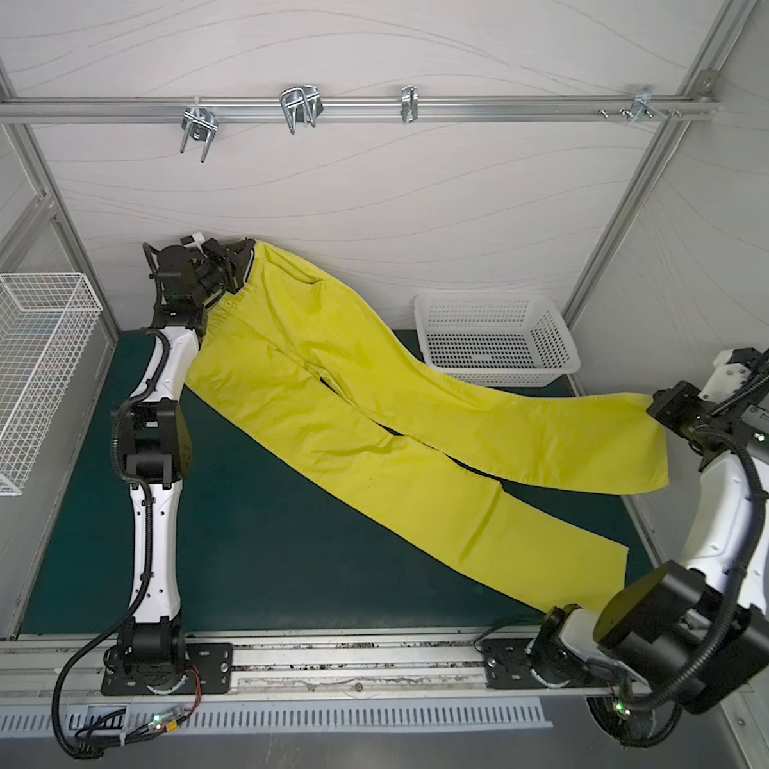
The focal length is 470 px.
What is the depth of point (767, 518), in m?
0.445
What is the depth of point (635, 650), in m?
0.437
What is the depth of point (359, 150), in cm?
90.4
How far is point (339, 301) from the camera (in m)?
1.007
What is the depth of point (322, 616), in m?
0.806
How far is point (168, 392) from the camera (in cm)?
68.1
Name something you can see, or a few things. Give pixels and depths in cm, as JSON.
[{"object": "metal U-bolt hook", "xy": [202, 122], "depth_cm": 79.9}, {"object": "small metal hook", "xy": [410, 106], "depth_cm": 80.0}, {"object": "white slotted cable duct", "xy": [510, 711], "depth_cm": 72.1}, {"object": "metal bracket hook", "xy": [644, 106], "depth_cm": 77.7}, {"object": "metal double hook clamp", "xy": [303, 104], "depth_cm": 78.1}]
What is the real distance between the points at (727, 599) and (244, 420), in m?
0.852
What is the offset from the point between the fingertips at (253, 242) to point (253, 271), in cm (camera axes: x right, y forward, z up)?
-0.2, 1.6, -5.5
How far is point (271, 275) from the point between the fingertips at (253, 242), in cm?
7.5
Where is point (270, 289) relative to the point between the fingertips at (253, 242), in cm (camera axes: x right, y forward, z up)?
3.1, 2.7, -9.0
